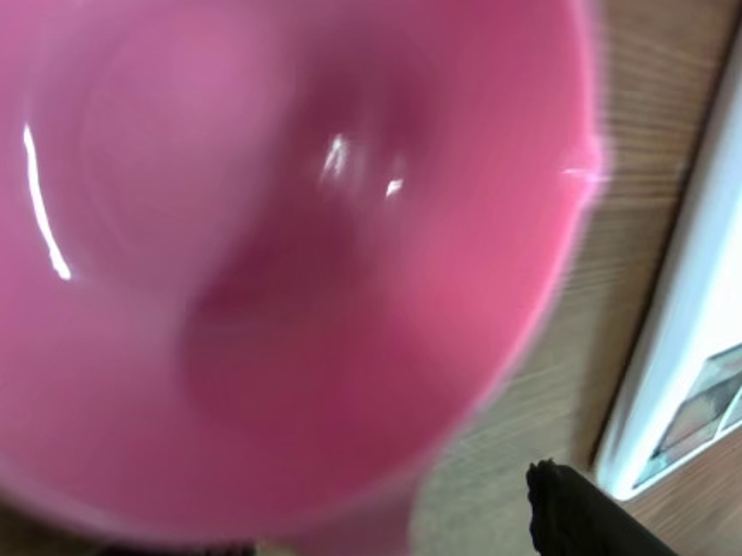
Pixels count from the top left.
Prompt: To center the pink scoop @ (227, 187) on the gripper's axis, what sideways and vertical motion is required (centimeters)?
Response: left by 2.5, then up by 5.0

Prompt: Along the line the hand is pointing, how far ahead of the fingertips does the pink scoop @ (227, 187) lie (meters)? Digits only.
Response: 0.007

